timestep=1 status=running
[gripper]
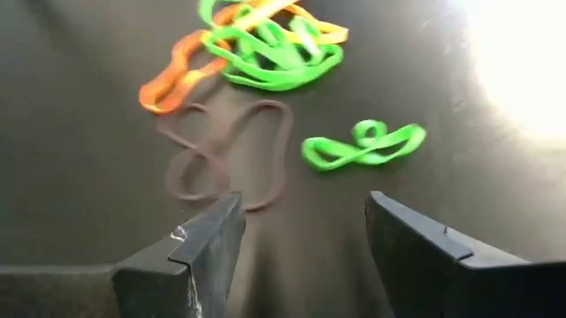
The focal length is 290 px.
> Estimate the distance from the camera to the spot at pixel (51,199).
Around 154 millimeters
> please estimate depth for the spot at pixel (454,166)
Around 150 millimeters
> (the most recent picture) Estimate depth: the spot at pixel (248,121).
Around 172 millimeters
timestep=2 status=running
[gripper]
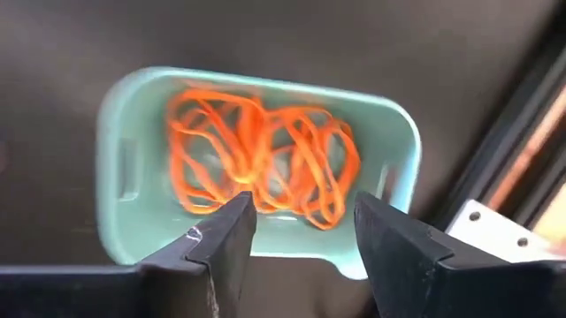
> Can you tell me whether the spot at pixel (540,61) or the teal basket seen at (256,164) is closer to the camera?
The teal basket seen at (256,164)
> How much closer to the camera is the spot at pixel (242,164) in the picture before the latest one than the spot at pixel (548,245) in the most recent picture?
80 millimeters
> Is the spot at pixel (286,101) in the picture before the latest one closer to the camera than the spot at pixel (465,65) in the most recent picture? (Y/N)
Y
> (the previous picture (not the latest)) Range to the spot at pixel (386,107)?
Around 172 millimeters
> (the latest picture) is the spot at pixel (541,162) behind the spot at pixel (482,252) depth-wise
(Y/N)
Y
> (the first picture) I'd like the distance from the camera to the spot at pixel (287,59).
Around 184 millimeters
